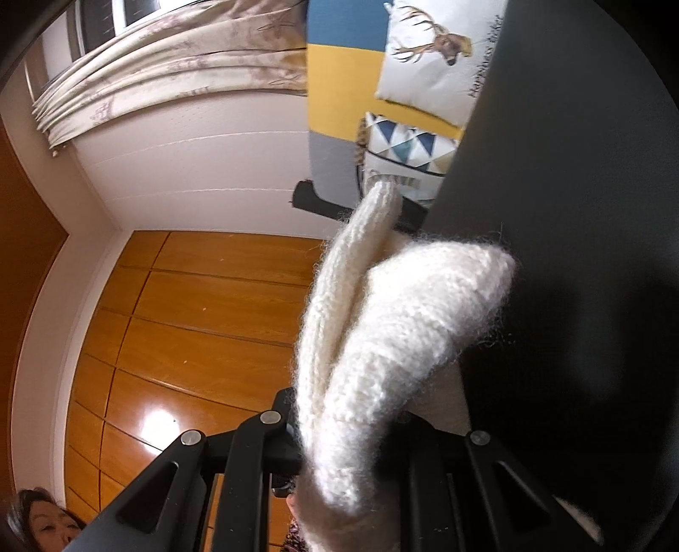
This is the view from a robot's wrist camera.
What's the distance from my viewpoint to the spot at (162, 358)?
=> 1.29 meters
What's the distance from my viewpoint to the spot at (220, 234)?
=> 1.76 meters
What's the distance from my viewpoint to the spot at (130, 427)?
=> 1.05 meters
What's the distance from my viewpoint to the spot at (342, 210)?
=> 1.25 meters
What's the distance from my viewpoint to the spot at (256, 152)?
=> 1.19 meters
